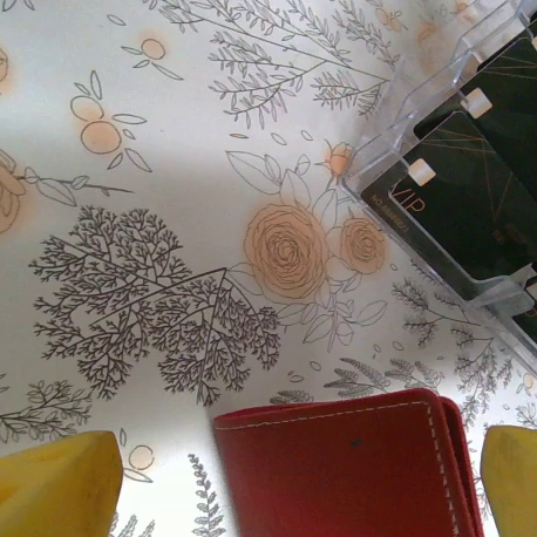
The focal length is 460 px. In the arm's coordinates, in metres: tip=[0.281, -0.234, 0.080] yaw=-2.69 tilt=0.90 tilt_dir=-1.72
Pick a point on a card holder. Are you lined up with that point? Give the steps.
Card holder: at (347, 481)
Where the gripper would land if it went straight down: (181, 432)
Offset right in the picture ≈ 0.028 m
Offset up in the picture ≈ -0.011 m
Picture right, in the arm's axes = (cos(yaw), sin(yaw)) = (cos(-2.69), sin(-2.69)) = (-0.900, -0.436)
Picture up, in the arm's axes = (-sin(yaw), cos(yaw)) = (0.436, -0.900)
Move = offset right × picture right + offset up × picture up = 0.028 × (-0.900, -0.436) + (-0.011) × (0.436, -0.900) = (-0.030, -0.002) m
Target = tip + move = (0.281, -0.234) + (-0.030, -0.002) = (0.251, -0.236) m
Length of the move = √((-0.030)² + (-0.002)²) = 0.030 m
Lined up (within 0.02 m)? 0.030 ≥ 0.02, so no
